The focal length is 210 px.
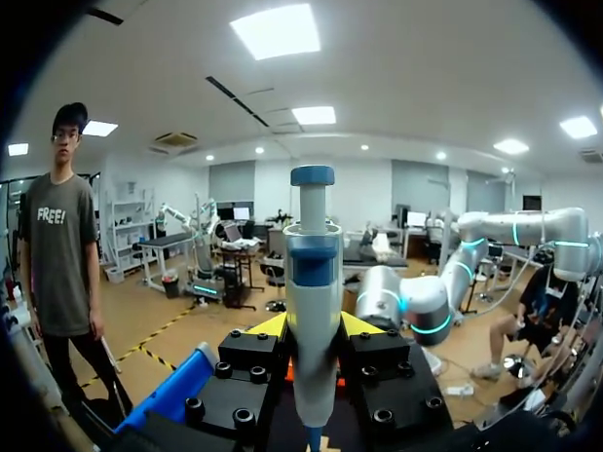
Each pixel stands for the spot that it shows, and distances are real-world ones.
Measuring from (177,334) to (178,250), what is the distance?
154.07 inches

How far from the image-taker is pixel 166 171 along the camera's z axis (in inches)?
171.59

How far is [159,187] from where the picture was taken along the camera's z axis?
13.713ft

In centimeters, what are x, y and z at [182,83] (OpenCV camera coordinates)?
(-129.3, -154.9, 155.1)

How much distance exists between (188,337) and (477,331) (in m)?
3.09

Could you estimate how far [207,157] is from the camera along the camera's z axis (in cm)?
485.7

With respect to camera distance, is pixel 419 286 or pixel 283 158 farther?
pixel 283 158

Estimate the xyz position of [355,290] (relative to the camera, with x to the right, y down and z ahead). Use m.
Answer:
(0.601, 0.728, 2.195)

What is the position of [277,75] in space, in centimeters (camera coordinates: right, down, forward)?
(-27.4, -158.0, 173.7)

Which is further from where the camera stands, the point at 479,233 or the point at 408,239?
the point at 408,239

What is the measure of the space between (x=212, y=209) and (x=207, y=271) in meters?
1.15

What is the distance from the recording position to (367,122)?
2939mm

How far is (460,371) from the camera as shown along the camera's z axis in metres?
0.98

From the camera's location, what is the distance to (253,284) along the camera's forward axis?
10.287 ft

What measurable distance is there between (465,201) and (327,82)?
16.980 feet

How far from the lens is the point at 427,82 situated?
1480mm

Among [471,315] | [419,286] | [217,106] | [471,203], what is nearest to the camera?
[419,286]

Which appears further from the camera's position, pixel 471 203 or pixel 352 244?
pixel 471 203

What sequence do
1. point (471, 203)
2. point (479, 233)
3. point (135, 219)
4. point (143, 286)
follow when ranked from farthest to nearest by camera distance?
1. point (471, 203)
2. point (135, 219)
3. point (143, 286)
4. point (479, 233)

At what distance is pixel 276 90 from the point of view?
2052 mm

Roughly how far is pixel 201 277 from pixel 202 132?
8.325 ft

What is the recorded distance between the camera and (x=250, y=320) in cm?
207.1

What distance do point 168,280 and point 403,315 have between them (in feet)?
9.69
